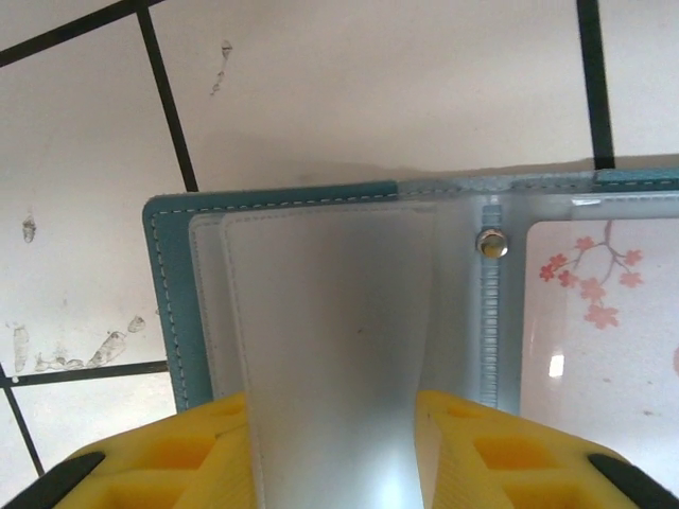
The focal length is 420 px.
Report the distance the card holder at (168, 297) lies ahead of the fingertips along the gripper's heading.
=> About 1.1 inches.
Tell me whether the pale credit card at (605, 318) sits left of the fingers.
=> Nope.
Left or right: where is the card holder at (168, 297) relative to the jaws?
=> Left.
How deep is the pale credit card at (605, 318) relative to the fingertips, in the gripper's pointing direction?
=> About 0.4 inches.
